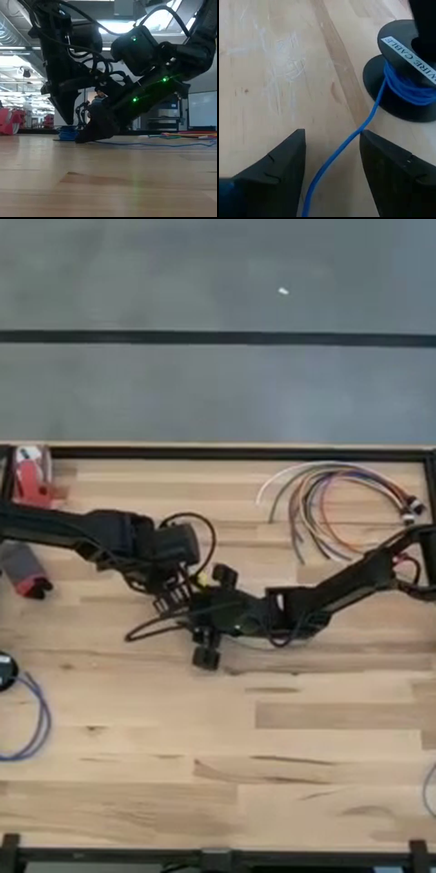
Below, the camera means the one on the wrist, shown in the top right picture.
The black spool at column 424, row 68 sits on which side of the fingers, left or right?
That's right.
